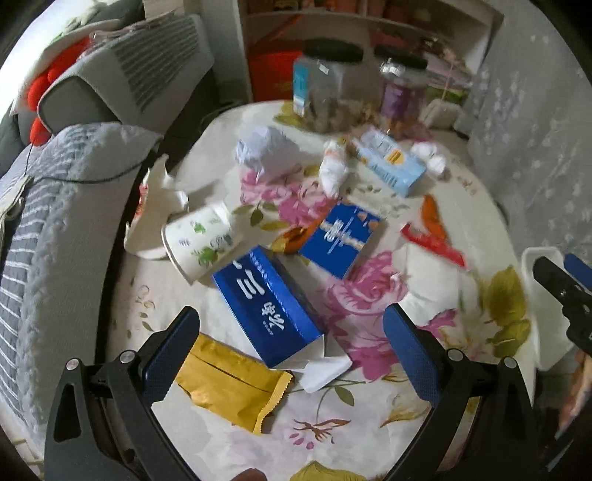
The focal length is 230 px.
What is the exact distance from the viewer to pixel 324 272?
25.2cm

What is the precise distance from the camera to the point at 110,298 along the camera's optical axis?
9.45 inches

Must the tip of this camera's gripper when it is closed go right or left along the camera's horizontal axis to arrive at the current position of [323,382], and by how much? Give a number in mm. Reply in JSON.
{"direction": "right", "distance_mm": 31}

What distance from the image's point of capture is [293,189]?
0.310 metres

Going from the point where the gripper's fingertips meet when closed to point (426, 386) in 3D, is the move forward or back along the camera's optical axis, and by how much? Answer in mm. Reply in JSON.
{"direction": "back", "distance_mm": 70}

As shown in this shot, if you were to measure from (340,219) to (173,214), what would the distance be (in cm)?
23.3

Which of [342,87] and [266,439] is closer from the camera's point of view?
[266,439]

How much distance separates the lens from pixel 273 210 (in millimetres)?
294

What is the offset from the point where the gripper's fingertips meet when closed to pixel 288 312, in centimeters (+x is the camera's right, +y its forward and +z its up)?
(-0.3, 6.5, -2.6)

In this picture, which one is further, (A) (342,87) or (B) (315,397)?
(A) (342,87)

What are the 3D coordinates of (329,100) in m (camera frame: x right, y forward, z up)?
(0.061, 0.308, 0.230)

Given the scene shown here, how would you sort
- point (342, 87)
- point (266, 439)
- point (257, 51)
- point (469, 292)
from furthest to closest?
1. point (257, 51)
2. point (342, 87)
3. point (469, 292)
4. point (266, 439)

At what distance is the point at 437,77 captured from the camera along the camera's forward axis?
0.598 metres

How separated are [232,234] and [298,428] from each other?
0.215 meters

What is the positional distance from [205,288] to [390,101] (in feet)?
1.286

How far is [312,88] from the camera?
296 mm

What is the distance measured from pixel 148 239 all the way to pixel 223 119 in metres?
0.298

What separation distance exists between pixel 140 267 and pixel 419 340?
319 mm

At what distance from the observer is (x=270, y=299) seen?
0.202 m

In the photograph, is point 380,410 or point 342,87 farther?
point 342,87

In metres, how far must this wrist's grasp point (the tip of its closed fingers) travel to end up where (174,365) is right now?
0.074

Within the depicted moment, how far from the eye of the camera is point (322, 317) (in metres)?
0.229

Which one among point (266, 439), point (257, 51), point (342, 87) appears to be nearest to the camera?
point (266, 439)

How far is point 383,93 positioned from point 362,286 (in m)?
0.313

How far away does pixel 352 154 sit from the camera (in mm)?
325

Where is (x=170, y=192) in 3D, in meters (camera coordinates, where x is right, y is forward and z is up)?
(-0.169, 0.280, 0.073)

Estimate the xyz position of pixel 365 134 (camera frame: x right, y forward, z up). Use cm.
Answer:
(11.4, 30.8, 16.9)
